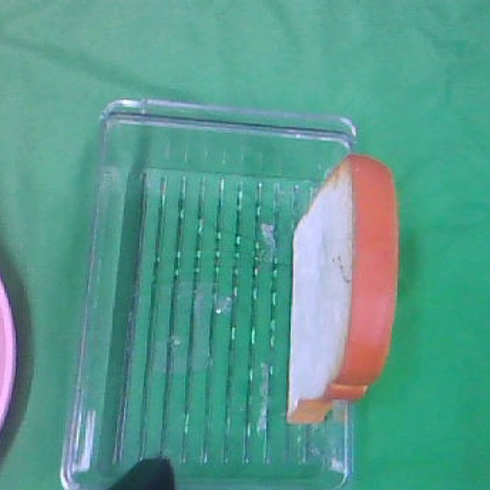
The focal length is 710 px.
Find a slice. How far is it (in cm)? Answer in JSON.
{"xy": [346, 235], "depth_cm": 28.7}
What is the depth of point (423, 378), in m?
0.41
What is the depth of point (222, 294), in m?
0.40
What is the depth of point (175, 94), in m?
0.43
